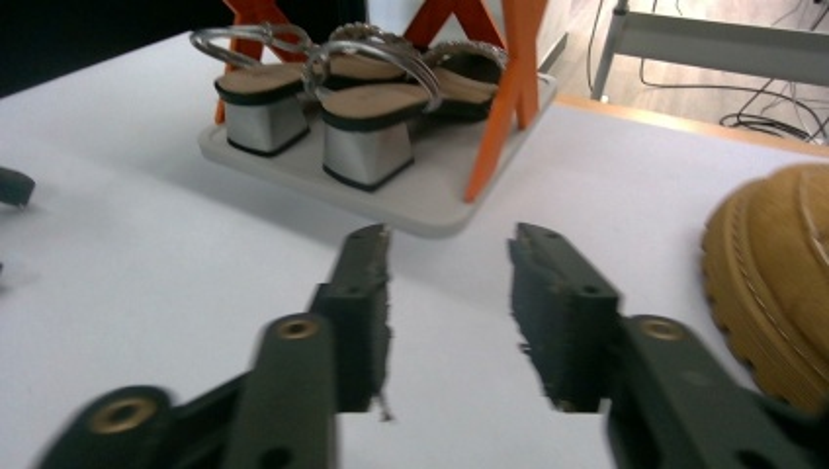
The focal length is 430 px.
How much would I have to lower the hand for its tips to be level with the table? The fingertips are 4.2 inches off the table.
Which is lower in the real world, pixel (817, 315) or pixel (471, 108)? The one that's lower is pixel (471, 108).
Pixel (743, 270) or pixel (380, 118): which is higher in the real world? Of pixel (743, 270) and pixel (380, 118), pixel (380, 118) is higher.
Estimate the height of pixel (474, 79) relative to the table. Measured up from the table, pixel (474, 79) is at 0.7 inches.
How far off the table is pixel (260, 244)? Pixel (260, 244) is 0.0 inches above the table.
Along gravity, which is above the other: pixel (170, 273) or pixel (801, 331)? The one that's higher is pixel (801, 331).
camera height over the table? The camera is 7.4 inches above the table.
